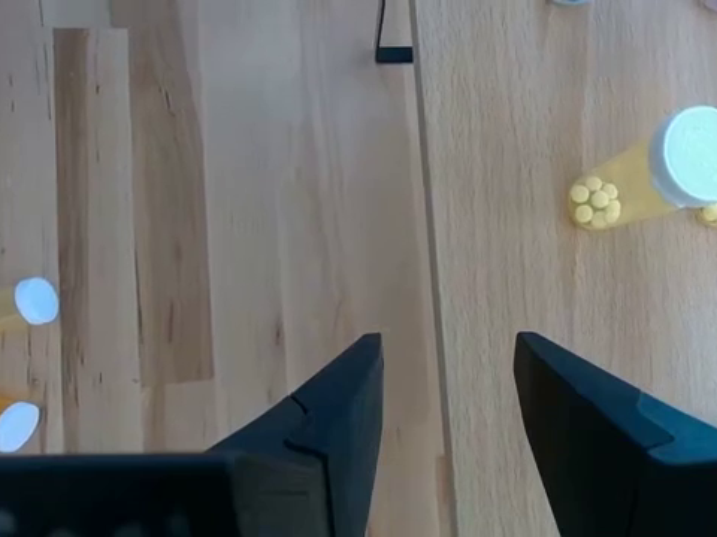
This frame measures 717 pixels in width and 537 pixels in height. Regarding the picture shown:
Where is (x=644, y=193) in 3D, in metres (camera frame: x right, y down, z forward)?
(0.084, -0.022, 0.134)

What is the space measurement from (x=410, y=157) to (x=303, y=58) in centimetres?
9.5

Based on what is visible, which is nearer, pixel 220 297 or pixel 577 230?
pixel 577 230

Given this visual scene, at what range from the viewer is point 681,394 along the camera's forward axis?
0.567ft

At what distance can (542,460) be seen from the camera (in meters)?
0.087

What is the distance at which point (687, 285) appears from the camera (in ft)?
0.577

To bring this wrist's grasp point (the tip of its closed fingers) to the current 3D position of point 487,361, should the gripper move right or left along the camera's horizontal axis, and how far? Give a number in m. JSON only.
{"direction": "right", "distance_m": 0.024}

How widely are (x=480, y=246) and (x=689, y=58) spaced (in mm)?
119

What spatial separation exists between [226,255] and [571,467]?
0.269 metres

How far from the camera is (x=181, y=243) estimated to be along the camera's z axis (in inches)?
12.36

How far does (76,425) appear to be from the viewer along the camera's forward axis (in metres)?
0.306

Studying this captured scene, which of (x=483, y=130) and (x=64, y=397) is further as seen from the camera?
(x=64, y=397)

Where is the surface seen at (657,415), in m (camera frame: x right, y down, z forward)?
(0.042, 0.021, 0.063)

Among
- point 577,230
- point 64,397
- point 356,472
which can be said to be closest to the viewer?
point 356,472

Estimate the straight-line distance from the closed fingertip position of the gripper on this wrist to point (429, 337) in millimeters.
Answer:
211

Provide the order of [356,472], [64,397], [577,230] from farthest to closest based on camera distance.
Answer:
[64,397] → [577,230] → [356,472]

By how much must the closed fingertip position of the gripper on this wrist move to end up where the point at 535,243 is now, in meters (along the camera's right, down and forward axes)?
(0.044, -0.028, 0.069)

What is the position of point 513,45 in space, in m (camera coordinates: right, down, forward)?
(0.060, -0.087, 0.182)

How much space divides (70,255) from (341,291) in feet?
0.537

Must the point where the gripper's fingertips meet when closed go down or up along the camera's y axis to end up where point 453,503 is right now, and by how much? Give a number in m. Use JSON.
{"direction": "down", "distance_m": 0.066}

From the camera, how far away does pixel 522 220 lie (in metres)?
0.177

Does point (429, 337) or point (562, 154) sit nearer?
point (562, 154)

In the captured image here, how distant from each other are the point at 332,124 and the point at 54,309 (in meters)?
0.201

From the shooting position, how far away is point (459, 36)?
0.181 metres

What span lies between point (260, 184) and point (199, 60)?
0.090 meters

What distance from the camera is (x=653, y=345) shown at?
0.570 feet

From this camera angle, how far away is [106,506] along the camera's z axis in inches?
1.49
